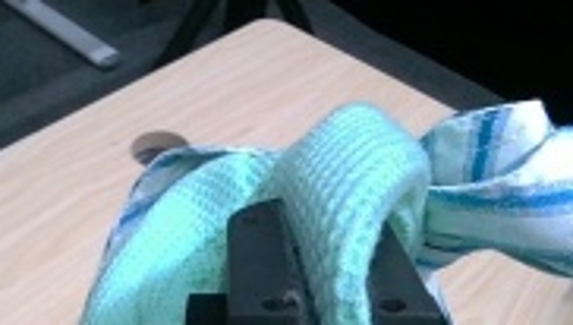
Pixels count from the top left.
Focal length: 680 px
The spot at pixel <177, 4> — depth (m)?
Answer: 2.070 metres
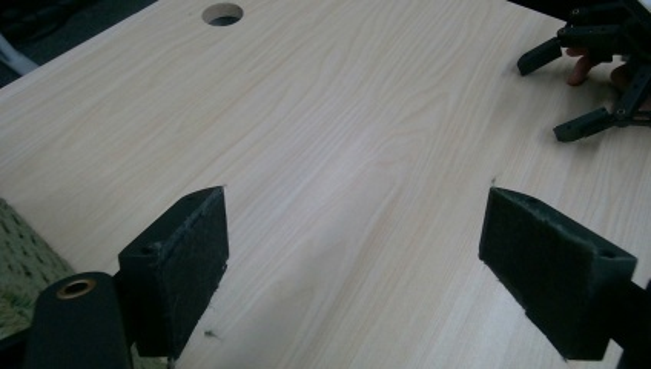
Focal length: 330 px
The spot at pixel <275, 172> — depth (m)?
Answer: 0.283 metres
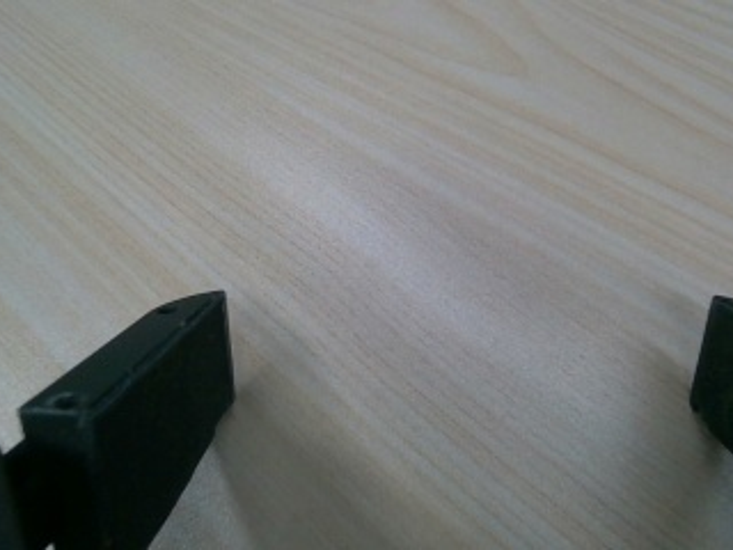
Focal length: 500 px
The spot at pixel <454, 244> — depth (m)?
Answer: 0.113 metres
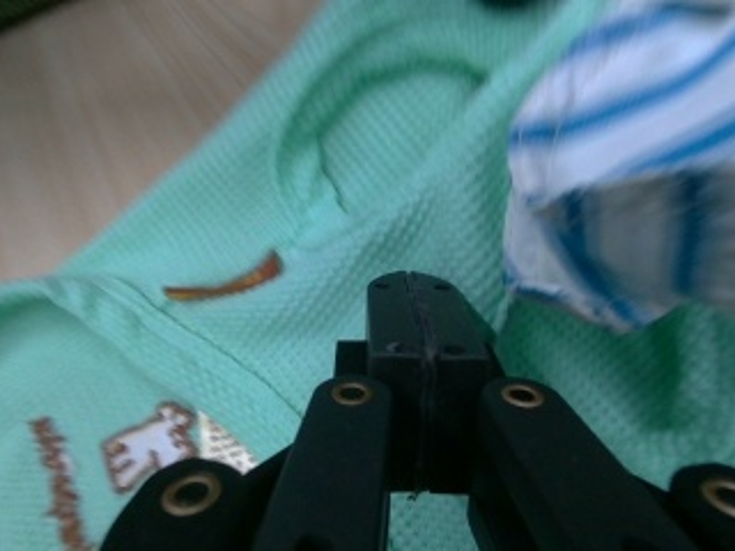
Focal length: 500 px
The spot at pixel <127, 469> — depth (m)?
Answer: 0.127 metres
